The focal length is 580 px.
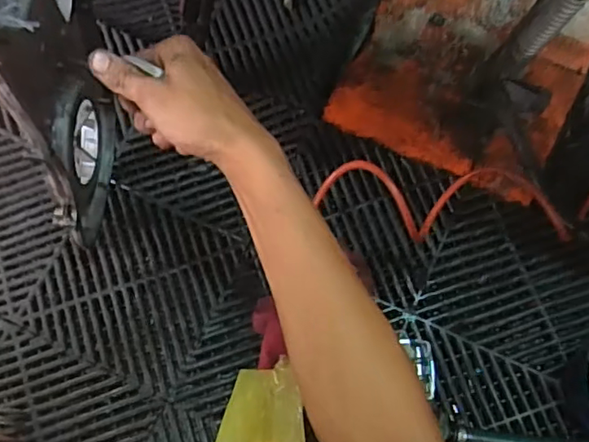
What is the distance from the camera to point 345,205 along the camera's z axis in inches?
26.92

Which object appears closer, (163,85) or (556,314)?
(163,85)

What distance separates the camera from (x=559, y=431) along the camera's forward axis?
0.57m

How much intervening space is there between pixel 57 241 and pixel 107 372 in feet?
0.56

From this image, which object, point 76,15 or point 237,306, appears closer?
point 76,15

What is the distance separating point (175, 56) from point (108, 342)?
0.35 metres

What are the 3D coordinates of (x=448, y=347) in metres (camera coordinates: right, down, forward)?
(0.172, 0.143, 0.621)

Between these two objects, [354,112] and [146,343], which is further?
[354,112]

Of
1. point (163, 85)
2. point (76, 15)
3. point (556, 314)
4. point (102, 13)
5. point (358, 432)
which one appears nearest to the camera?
point (358, 432)

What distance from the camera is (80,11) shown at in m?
0.57

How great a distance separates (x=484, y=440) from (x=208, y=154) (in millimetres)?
388

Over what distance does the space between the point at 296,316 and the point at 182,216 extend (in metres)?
0.34

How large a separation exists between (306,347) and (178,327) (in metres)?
0.29

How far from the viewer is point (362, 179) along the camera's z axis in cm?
69.7

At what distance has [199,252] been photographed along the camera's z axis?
68.7 cm

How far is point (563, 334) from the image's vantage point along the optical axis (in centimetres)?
62.0

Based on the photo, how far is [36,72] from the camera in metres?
0.51

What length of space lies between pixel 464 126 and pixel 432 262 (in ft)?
0.59

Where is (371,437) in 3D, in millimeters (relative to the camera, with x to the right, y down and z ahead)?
(51, 144, 363)

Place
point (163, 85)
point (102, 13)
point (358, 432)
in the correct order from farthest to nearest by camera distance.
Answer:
point (102, 13) → point (163, 85) → point (358, 432)

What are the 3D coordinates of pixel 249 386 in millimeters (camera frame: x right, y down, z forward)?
(-45, 172, 576)

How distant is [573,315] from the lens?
629 mm

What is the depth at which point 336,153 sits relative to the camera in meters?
0.71
